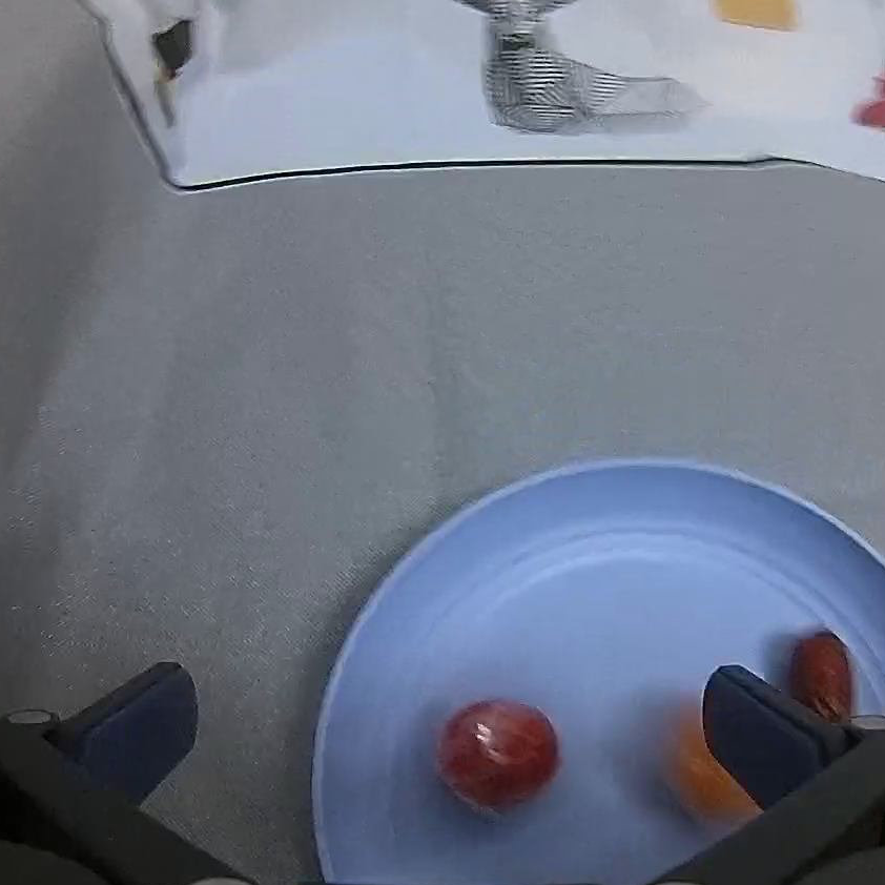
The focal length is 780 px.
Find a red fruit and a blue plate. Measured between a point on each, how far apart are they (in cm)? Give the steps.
Red fruit: at (498, 752), depth ≈ 19.3 cm
Blue plate: at (592, 595), depth ≈ 23.6 cm
Difference in the image plane ≈ 4.6 cm
Depth difference = 23.6 − 19.3 = 4.3 cm
Distance = √(difference in the image plane² + depth difference²) = √(4.6² + 4.3²) = 6.3 cm
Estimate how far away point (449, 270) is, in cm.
32.6
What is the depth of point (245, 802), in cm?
20.6
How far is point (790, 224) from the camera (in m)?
0.351
